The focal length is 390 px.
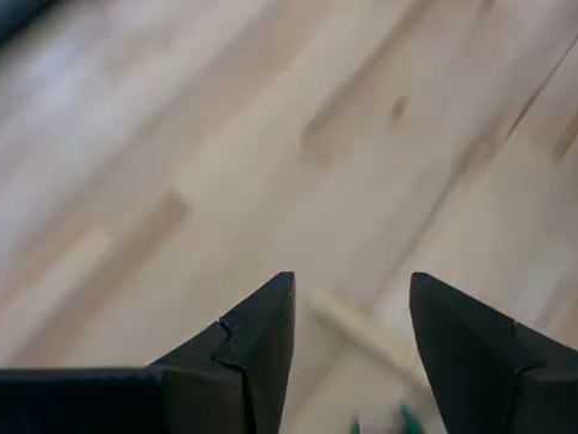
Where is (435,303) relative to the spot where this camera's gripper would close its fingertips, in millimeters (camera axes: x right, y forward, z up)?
(14, -24, 1)

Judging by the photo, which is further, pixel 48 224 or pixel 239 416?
pixel 48 224

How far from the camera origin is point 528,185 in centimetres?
28.8

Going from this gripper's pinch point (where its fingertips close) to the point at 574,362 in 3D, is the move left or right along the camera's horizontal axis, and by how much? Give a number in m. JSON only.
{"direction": "right", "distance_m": 0.025}

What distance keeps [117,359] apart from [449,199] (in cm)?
25.9

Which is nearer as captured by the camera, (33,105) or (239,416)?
(239,416)

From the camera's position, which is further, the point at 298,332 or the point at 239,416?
the point at 298,332

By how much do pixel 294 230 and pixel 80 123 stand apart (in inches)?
7.28

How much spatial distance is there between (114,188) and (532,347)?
0.956 ft

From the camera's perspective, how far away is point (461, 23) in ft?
1.07

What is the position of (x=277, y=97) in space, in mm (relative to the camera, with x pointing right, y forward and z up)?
(-8, 313, 95)

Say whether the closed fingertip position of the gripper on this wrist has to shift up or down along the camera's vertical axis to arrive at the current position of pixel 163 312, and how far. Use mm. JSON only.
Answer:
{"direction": "down", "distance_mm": 45}

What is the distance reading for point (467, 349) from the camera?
0.232ft

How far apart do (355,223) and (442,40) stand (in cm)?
18.0

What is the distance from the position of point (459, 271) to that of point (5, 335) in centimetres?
31.3

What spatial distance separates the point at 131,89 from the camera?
31.7 cm

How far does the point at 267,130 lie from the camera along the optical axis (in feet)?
1.00

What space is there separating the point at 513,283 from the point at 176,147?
269 millimetres

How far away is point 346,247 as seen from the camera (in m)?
0.28

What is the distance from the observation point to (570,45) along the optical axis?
1.047ft

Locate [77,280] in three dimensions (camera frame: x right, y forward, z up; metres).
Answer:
(-0.145, 0.279, -0.044)

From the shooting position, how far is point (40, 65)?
324 millimetres

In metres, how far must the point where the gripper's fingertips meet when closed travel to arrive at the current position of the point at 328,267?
0.17

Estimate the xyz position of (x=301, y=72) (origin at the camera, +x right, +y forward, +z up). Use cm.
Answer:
(1.1, 31.8, 11.7)

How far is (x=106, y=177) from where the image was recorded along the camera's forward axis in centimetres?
29.8
